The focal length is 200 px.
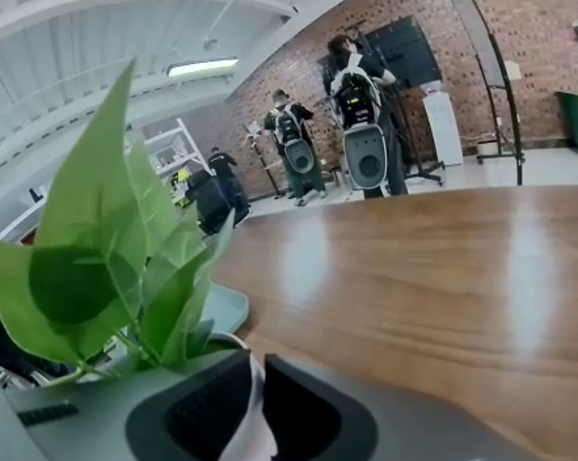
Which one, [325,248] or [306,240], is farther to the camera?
[306,240]

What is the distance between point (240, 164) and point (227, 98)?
1566mm

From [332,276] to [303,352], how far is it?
124mm

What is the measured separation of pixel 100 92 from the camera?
162.6cm

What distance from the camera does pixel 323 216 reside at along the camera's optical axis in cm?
49.7

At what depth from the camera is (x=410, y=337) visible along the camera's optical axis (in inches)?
6.36

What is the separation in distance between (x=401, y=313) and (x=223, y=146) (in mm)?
5350

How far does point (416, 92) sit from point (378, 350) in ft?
10.64

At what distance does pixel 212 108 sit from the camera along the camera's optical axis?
13.684 feet

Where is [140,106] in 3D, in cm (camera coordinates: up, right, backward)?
(207.9, -228.7, -237.7)

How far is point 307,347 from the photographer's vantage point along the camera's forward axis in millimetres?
196

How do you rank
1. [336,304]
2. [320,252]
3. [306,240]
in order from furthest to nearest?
[306,240] → [320,252] → [336,304]

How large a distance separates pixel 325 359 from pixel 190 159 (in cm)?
298.8

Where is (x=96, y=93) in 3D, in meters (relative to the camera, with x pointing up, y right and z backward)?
(1.926, -2.440, -1.590)

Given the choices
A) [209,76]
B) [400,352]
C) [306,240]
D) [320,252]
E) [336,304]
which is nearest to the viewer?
[400,352]

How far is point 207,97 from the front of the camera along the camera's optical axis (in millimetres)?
3342

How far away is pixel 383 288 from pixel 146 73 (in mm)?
3693

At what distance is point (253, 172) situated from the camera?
4629 mm

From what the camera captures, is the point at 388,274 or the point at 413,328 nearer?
the point at 413,328

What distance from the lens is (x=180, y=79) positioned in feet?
8.27

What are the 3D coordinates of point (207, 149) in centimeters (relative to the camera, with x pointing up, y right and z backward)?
(227.0, -217.5, -497.6)

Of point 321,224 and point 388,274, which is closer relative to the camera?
point 388,274

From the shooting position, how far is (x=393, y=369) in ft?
0.47
